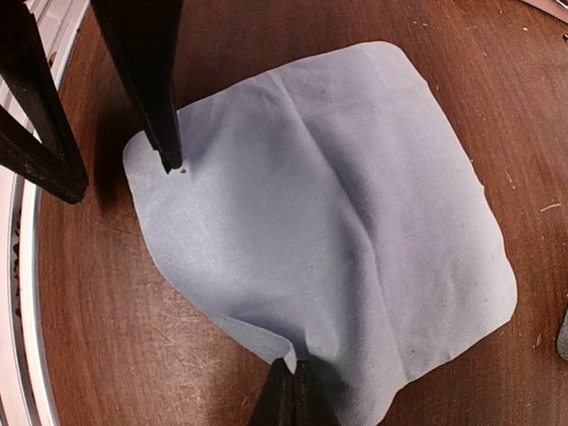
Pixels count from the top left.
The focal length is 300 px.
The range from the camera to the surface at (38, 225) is 103 millimeters.
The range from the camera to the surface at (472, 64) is 124 millimeters.
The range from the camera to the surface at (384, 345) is 94 millimeters.
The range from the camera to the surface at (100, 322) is 96 millimeters.
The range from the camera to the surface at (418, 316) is 98 millimeters.
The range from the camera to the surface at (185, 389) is 92 millimeters.
